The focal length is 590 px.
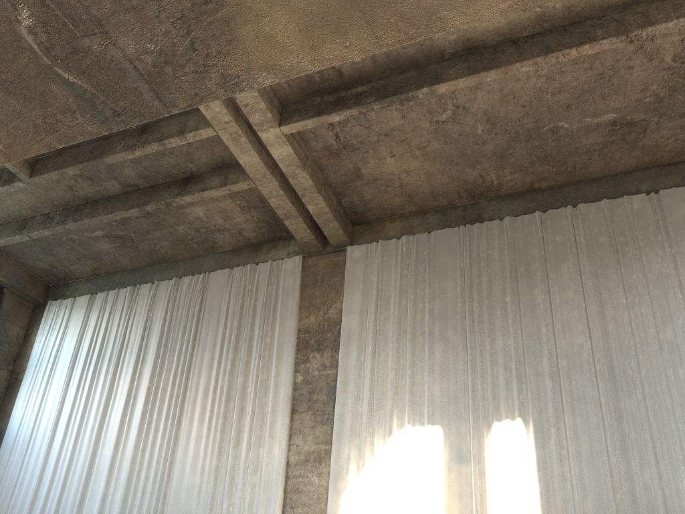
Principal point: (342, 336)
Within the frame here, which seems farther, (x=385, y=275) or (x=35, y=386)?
(x=35, y=386)

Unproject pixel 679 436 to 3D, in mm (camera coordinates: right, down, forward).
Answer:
(5121, 1522, 8939)

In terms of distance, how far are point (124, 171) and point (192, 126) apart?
2548 mm

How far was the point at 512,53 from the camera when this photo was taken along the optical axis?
8.95 metres

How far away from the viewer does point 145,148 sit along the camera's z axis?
10.9 metres

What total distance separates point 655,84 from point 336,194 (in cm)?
610

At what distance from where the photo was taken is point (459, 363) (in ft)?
35.3

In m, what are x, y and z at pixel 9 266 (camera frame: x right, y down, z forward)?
(-8.76, -1.83, 15.45)

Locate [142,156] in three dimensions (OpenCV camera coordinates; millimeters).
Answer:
(-4023, -3617, 11803)

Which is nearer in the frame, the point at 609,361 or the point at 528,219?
the point at 609,361

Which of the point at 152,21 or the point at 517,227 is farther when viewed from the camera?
the point at 517,227

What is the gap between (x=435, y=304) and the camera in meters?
11.5

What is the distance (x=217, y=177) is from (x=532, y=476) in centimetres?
820

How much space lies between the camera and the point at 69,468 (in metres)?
13.1

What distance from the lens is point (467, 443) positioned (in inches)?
397

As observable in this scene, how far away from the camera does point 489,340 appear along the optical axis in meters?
10.7

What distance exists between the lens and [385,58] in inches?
374

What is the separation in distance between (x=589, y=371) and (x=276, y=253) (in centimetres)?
746

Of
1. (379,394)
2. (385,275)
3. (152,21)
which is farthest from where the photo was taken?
(385,275)

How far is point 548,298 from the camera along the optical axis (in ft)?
35.2

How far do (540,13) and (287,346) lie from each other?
7415mm

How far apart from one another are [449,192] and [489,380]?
4215 millimetres

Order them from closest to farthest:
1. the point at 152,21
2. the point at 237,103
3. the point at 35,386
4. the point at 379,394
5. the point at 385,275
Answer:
1. the point at 152,21
2. the point at 237,103
3. the point at 379,394
4. the point at 385,275
5. the point at 35,386
